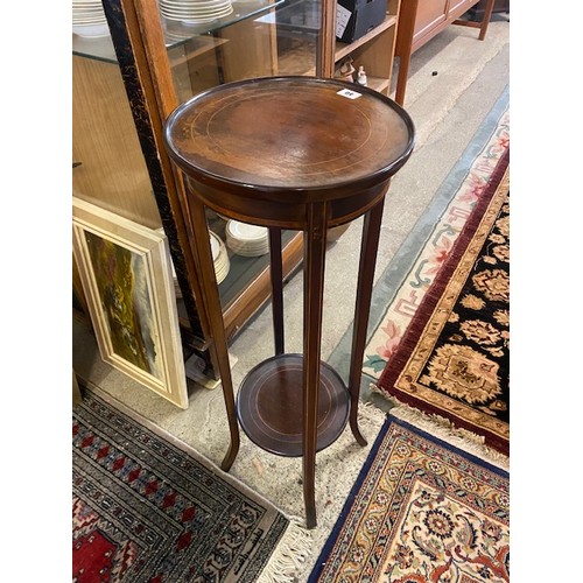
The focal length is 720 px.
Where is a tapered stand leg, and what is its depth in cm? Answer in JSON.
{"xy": [313, 348], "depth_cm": 147.5}
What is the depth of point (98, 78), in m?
1.64
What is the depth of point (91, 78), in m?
1.66
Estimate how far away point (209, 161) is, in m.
1.32
